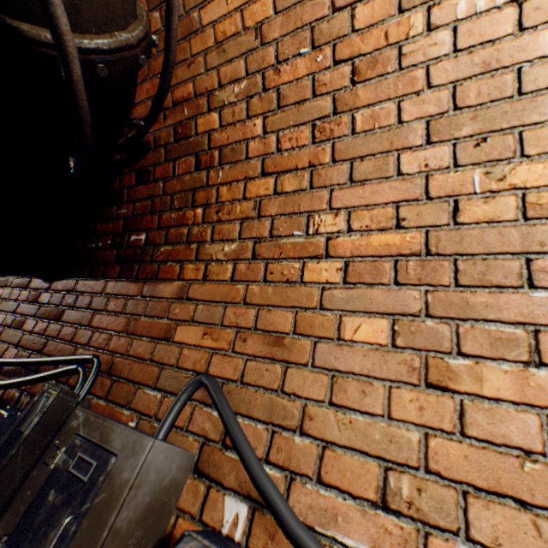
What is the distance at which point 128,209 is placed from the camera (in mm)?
1621

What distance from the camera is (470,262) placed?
77 centimetres

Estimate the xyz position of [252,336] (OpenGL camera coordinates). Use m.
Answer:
(-0.08, -0.23, -1.00)

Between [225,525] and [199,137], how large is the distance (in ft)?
5.00

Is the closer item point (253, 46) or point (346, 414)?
point (346, 414)

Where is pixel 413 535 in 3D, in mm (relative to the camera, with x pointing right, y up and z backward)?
(298, -557, -583)

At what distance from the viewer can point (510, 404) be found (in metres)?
0.62

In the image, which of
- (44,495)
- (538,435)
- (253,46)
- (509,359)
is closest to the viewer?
(538,435)

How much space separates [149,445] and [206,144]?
1263 millimetres

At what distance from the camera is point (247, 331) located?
1017 millimetres

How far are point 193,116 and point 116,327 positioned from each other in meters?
1.13

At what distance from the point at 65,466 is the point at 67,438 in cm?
10

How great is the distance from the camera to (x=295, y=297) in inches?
38.5

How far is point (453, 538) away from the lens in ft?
1.83

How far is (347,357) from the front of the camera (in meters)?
0.82

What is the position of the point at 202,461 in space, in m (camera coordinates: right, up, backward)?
(-0.22, -0.58, -0.85)

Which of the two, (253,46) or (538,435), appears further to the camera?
(253,46)

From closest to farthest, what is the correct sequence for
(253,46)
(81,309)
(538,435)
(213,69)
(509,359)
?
(538,435)
(509,359)
(253,46)
(213,69)
(81,309)

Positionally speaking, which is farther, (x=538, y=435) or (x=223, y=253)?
(x=223, y=253)

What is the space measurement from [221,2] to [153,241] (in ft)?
3.74

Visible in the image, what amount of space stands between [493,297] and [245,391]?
0.77 meters

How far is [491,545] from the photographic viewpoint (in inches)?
21.0

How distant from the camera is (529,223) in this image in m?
0.72
